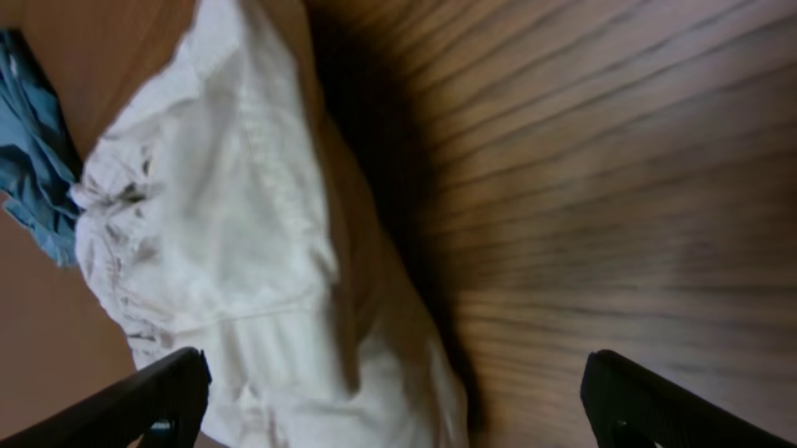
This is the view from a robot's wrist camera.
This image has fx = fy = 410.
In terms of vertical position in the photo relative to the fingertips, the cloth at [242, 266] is further up.
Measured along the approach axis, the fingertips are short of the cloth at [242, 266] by 0.056 m.
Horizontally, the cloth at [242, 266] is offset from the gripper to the left.
